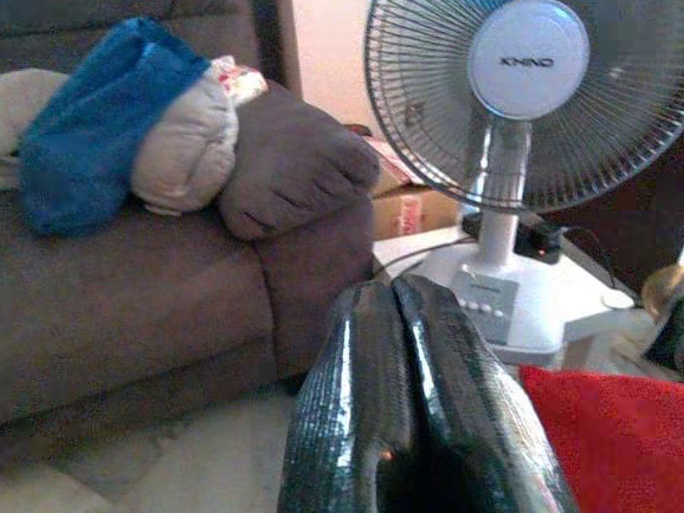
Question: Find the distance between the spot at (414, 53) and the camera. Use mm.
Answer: The spot at (414, 53) appears at a camera distance of 535mm.

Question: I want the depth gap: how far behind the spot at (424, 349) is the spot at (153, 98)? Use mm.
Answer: Taking the spot at (424, 349) as the reference, the spot at (153, 98) is farther away by 721mm.

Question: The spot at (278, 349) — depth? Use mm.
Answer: The z-distance from the camera to the spot at (278, 349) is 943mm.

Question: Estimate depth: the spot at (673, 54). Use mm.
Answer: In camera coordinates, the spot at (673, 54) has a depth of 457mm.

